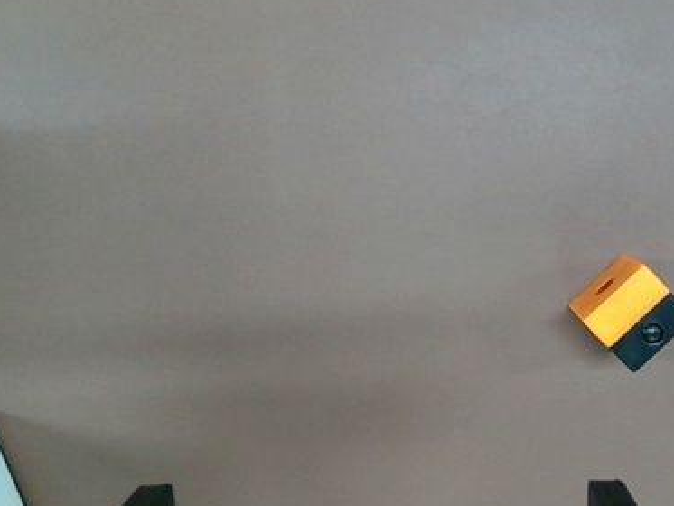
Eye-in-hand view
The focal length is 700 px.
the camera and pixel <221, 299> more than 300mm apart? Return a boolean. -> true
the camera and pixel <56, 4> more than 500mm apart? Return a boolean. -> true
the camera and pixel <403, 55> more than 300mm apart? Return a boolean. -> true
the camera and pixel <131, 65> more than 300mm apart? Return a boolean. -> true
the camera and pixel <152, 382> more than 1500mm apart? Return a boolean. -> false
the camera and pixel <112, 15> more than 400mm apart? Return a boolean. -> true
